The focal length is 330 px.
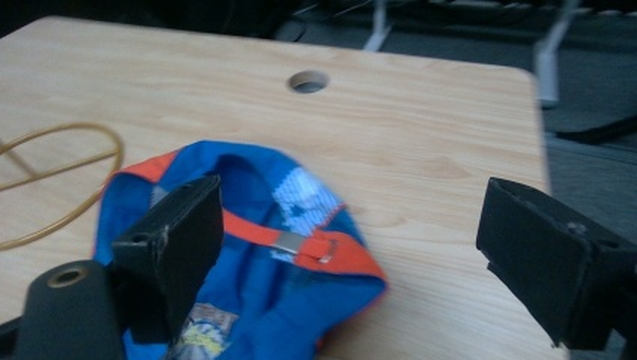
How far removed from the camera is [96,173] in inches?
12.56

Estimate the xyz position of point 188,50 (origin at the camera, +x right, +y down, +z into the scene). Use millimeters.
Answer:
(-187, -188, 471)

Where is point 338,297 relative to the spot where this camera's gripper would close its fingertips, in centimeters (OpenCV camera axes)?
(0.4, 6.4, 8.3)

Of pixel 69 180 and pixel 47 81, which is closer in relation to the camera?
pixel 69 180

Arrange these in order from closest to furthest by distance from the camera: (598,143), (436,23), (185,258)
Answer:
(185,258) < (598,143) < (436,23)

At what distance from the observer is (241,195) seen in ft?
0.859

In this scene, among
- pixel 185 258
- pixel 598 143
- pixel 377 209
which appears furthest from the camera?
pixel 598 143

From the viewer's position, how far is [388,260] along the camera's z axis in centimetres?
23.9

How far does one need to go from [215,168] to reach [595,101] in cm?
155.6

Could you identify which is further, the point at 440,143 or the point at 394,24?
the point at 394,24

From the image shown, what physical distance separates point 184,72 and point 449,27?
168.1cm

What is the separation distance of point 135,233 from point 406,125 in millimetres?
304

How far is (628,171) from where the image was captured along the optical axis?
101.0cm

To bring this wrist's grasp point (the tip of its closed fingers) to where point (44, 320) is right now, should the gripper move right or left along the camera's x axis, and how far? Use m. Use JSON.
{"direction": "left", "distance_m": 0.050}

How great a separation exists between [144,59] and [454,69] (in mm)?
421

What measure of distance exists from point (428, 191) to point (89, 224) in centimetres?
29.3

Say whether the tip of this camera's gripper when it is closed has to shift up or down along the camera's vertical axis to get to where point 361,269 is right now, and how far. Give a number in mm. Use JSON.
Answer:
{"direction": "down", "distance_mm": 50}

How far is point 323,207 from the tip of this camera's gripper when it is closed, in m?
0.127

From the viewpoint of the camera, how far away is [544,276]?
71 mm

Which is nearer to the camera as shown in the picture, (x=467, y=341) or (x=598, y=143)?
(x=467, y=341)

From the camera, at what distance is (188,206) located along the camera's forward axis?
75mm

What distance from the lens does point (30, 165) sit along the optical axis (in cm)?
33.4

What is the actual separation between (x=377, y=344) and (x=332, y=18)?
196.0 cm

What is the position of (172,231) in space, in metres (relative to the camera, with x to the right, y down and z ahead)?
(-0.030, 0.011, 0.066)

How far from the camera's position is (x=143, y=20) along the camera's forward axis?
1438 millimetres

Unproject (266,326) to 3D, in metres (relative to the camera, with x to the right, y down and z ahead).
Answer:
(-0.030, 0.085, 0.188)

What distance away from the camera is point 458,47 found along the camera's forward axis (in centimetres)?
157.8
